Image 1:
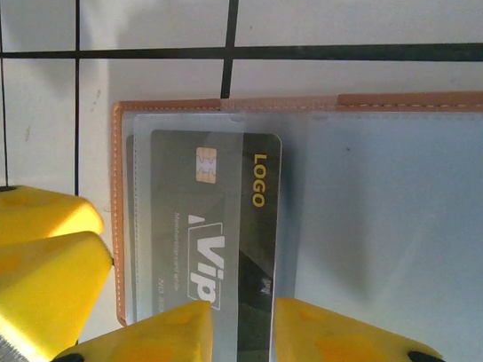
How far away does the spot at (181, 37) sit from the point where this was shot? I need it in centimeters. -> The camera is separated from the spot at (181, 37) by 13.1 cm.
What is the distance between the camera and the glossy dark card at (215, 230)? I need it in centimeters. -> In this image, the depth of the glossy dark card at (215, 230) is roughly 11.1 cm.
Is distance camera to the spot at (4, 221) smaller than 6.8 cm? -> no
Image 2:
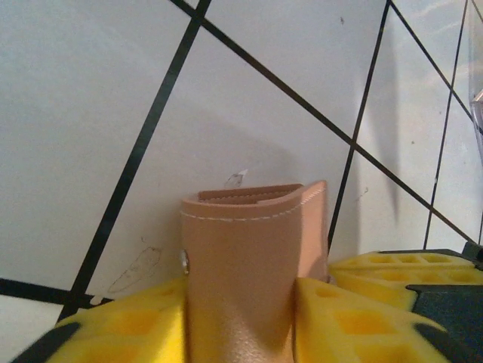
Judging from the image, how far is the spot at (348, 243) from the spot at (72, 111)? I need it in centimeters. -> Straight-line distance, the spot at (348, 243) to the spot at (72, 111): 13.7 cm.
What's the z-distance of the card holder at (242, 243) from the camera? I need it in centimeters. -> From where the picture was taken, the card holder at (242, 243) is about 6.9 cm away.
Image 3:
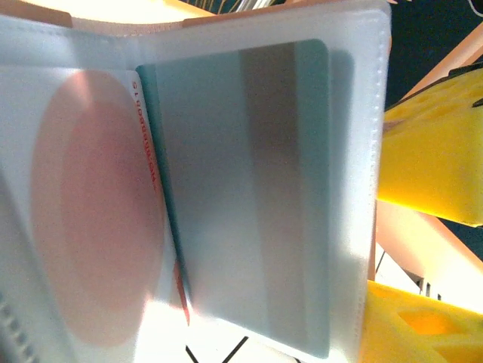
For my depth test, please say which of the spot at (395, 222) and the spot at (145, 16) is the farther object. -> Between the spot at (145, 16) and the spot at (395, 222), the one that lies farther from the camera is the spot at (395, 222).
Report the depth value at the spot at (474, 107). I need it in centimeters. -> The distance from the camera to the spot at (474, 107) is 7.9 cm.
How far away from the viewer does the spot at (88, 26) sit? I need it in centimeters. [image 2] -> From the lens, the spot at (88, 26) is about 8.6 cm away.
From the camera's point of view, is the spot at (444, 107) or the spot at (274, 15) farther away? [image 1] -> Seen from the camera, of the spot at (274, 15) and the spot at (444, 107) the further one is the spot at (274, 15).
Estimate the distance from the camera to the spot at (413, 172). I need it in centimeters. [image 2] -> Measured from the camera, the spot at (413, 172) is 19.6 cm away.
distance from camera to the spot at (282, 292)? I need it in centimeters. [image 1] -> The camera is separated from the spot at (282, 292) by 11.5 cm.
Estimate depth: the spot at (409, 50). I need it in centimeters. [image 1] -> By my estimate, the spot at (409, 50) is 8.6 cm from the camera.
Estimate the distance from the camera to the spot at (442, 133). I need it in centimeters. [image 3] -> The distance between the camera and the spot at (442, 133) comes out to 8.2 cm.
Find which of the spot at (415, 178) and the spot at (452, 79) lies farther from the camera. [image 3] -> Seen from the camera, of the spot at (415, 178) and the spot at (452, 79) the further one is the spot at (452, 79).
